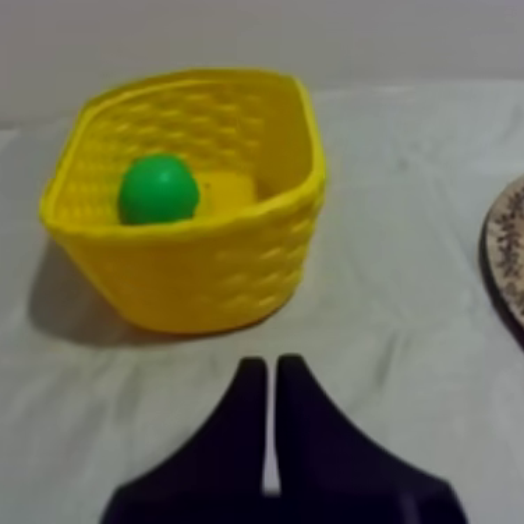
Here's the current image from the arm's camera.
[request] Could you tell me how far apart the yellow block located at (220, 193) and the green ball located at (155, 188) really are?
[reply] Just about 8.9 centimetres.
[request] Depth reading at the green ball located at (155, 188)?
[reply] The depth is 44.1 centimetres.
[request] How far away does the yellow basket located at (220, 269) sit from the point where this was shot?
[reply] That's 32.9 centimetres.
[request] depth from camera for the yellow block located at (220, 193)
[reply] Approximately 51.4 centimetres.
